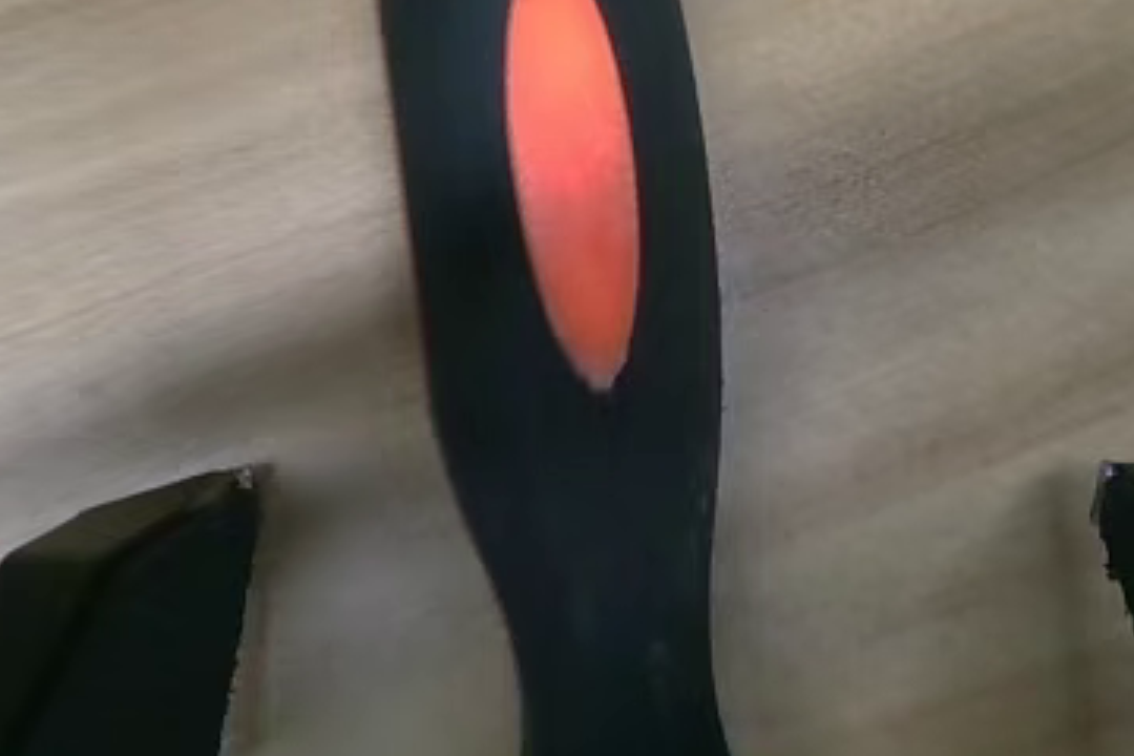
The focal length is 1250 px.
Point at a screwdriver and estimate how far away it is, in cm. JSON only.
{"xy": [555, 389], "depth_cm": 9.4}
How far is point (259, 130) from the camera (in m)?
0.108
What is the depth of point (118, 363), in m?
0.107
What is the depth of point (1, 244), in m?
0.107
